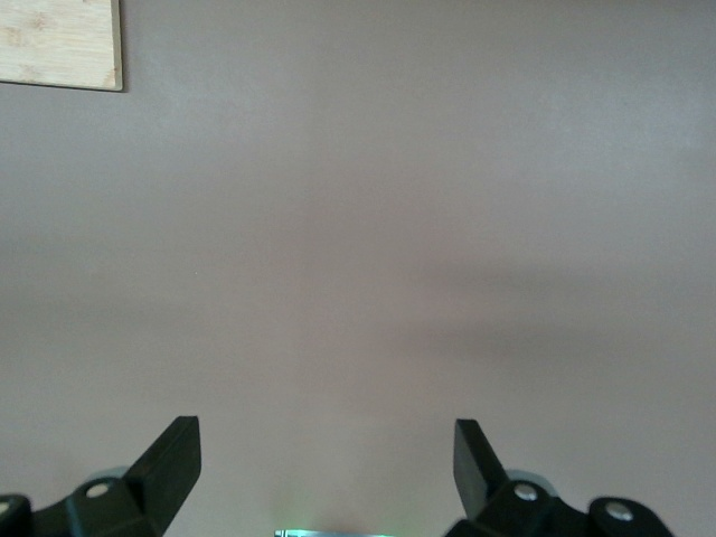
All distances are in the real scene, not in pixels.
Give an estimate of the distance between the point at (111,43) and the point at (52,49). Use a full sentence.
The straight-line distance between the point at (111,43) and the point at (52,49) is 2.8 inches.
What's the depth of the point at (586,113) in this frame? Use a full sentence.
The distance from the camera to the point at (586,113) is 20.9 inches.
Tell me the distance between the camera and the point at (52,49). Use a full sentence.
In this image, the depth of the point at (52,49) is roughly 19.6 inches.
Between the point at (376,30) and the point at (445,406), which is at greater depth? Use a full sentence.
From the camera's viewpoint, the farther of the point at (376,30) and the point at (445,406) is the point at (445,406).
